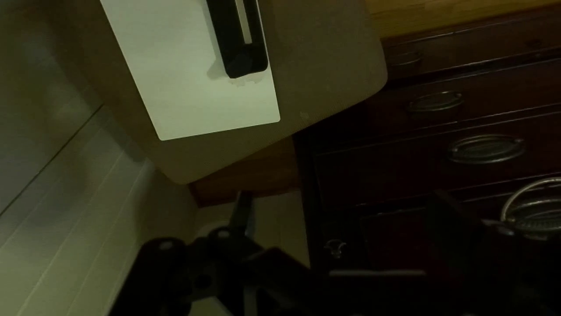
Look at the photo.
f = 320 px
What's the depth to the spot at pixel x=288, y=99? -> Close to 19.5 inches.
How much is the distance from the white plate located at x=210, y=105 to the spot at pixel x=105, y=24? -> Around 6.7 inches.
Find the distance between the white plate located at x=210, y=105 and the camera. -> 19.3 inches from the camera.
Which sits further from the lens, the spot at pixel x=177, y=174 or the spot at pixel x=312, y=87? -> My answer is the spot at pixel x=177, y=174.
